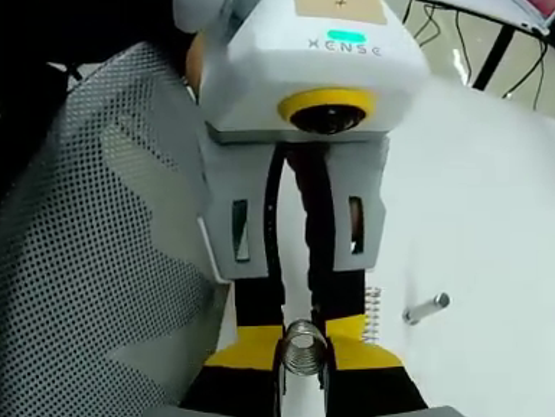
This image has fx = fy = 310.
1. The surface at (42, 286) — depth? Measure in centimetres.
12.8 cm
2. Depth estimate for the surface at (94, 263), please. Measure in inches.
6.3 in
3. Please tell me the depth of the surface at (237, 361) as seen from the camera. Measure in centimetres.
9.0 cm
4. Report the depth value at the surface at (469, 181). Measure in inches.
12.3 in
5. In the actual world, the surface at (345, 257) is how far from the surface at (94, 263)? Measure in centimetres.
14.4 cm
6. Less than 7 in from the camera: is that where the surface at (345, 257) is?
yes
